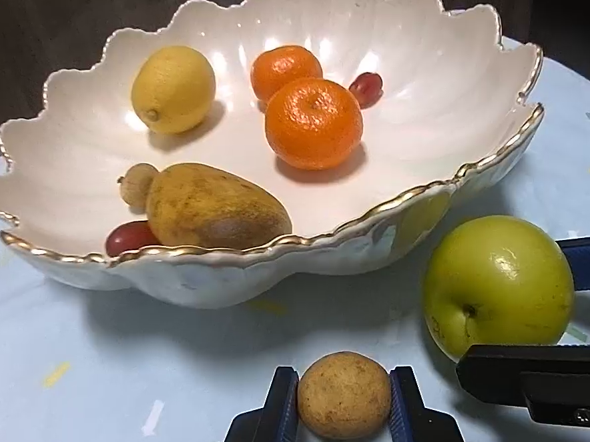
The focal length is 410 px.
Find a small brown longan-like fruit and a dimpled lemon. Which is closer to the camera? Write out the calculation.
Small brown longan-like fruit: pixel (346, 392), depth: about 10.5 cm
Dimpled lemon: pixel (171, 97), depth: about 20.1 cm
Comparison: 10.5 < 20.1
Answer: small brown longan-like fruit
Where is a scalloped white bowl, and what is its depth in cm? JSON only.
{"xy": [453, 121], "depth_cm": 20.3}
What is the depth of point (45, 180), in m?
0.17
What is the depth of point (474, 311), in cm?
10.5
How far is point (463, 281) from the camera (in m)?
0.10
